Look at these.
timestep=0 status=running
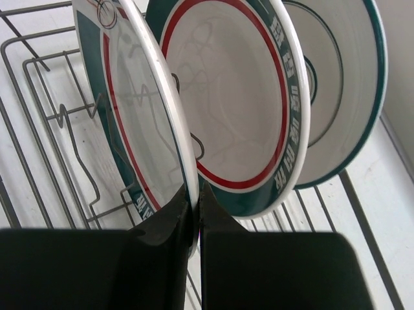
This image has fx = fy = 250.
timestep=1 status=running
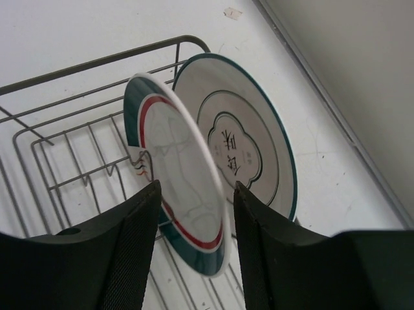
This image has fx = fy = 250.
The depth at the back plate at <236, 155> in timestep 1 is 26.5 centimeters.
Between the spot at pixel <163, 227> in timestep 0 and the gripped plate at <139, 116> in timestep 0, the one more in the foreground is the spot at pixel <163, 227> in timestep 0.
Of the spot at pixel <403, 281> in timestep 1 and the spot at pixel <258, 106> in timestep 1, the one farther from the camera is the spot at pixel <258, 106> in timestep 1.
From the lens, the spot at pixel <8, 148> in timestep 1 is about 32.3 centimeters away.
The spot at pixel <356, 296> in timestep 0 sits 2.9 centimeters from the camera.
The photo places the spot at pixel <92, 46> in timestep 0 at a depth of 20.1 centimeters.
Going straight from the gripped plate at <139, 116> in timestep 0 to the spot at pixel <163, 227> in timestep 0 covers 13.8 centimeters.
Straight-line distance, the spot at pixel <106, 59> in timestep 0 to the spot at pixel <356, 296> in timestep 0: 21.9 centimeters.
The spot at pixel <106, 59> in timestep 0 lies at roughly 20.0 centimeters from the camera.
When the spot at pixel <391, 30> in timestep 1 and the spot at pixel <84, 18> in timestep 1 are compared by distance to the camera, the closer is the spot at pixel <391, 30> in timestep 1.
